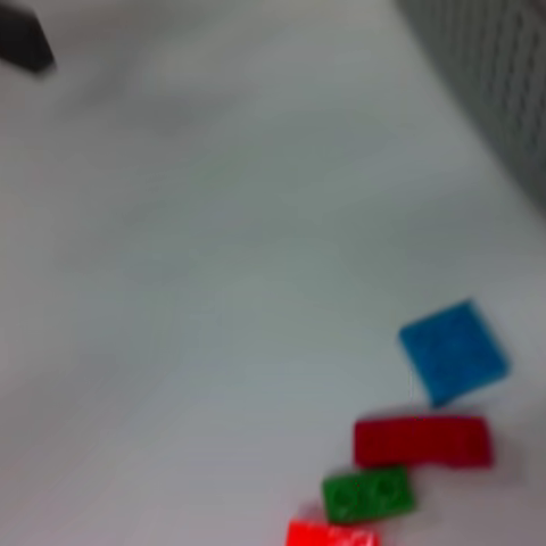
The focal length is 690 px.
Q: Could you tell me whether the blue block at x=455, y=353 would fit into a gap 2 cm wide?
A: No.
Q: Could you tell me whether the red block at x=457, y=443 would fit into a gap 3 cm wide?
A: Yes.
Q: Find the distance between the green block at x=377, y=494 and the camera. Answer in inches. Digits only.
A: 9.7
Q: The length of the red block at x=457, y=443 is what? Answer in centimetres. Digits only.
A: 4.9
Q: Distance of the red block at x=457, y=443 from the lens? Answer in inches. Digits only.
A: 9.8
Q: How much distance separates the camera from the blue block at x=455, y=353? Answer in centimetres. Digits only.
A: 26.6
